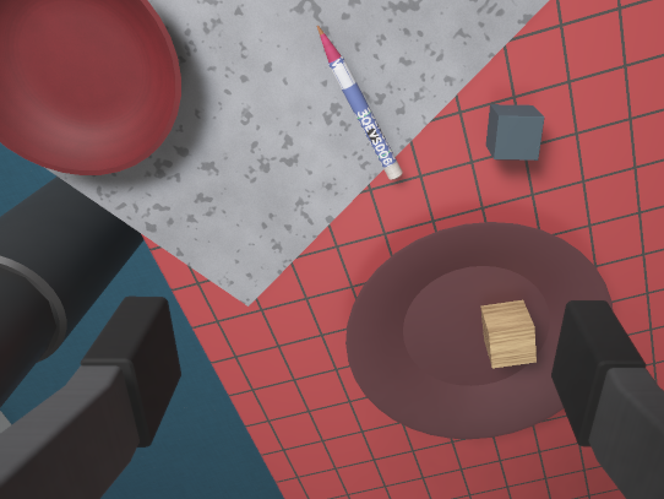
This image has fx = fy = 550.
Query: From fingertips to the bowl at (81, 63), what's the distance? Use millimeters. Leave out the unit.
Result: 262
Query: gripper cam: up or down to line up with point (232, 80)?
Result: up
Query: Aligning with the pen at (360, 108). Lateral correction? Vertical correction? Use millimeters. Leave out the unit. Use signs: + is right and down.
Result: [-7, 0]
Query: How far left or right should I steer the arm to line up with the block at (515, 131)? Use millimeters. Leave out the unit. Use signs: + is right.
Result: 80
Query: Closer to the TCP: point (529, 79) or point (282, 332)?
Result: point (529, 79)
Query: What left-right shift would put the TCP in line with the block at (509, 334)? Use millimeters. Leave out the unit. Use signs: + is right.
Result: 87
